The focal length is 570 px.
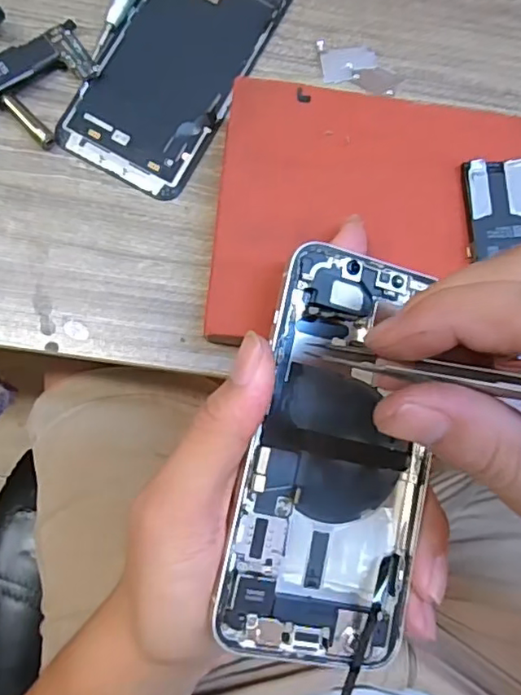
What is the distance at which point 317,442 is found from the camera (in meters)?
0.214

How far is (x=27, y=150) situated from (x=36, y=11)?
0.073 meters

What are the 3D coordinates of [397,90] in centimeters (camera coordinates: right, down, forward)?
(7.3, -13.6, 29.5)

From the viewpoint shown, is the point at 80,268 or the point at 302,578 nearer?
the point at 302,578

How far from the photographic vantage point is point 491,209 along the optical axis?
0.802 ft

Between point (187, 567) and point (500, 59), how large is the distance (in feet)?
0.973

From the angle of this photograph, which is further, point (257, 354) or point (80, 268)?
point (80, 268)

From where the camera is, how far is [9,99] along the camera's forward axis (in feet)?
0.864

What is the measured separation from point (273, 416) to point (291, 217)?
0.087m

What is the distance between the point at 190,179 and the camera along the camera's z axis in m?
0.277

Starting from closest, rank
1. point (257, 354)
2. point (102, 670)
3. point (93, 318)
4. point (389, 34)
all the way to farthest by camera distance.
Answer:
point (257, 354) < point (102, 670) < point (93, 318) < point (389, 34)

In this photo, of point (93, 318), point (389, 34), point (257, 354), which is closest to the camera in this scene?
point (257, 354)

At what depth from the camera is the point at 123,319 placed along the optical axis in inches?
10.54

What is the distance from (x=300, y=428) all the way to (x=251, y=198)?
0.100m

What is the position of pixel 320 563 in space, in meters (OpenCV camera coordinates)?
(0.022, 0.078, 0.212)

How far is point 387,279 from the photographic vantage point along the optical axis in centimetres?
22.3

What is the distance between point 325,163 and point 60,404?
0.289 meters

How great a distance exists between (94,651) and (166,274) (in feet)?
0.533

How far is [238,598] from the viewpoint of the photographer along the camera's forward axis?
0.199 meters

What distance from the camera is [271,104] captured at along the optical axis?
0.797 feet

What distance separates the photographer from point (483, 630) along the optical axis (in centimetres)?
42.8

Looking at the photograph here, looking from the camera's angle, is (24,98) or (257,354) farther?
(24,98)

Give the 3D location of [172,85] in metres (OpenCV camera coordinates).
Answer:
(-0.044, -0.132, 0.279)
